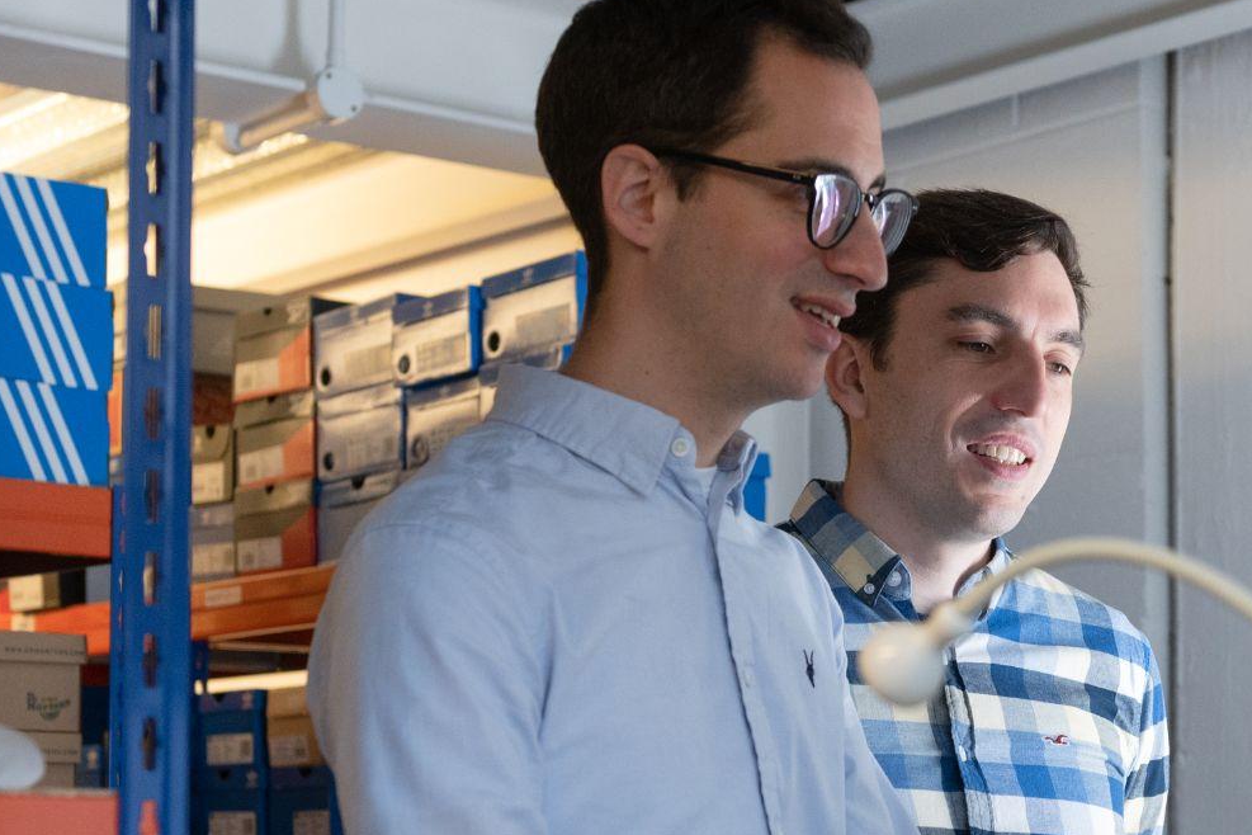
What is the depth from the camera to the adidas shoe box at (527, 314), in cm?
349.4
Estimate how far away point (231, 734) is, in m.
4.00
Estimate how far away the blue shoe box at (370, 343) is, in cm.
383.4
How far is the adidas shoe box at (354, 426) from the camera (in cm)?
377.7
